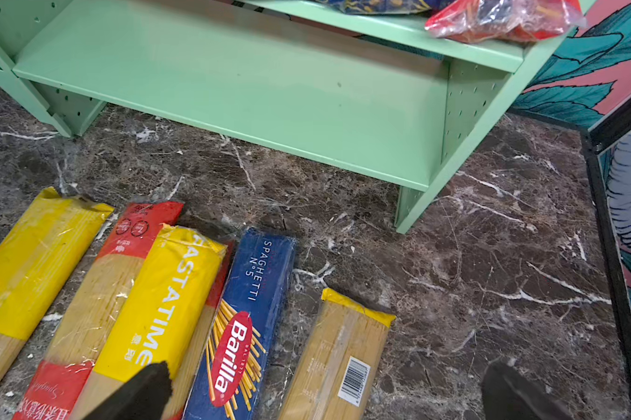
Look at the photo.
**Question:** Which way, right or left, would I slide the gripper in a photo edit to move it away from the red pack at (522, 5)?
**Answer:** left

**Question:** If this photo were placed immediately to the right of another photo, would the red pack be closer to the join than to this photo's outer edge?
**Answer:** no

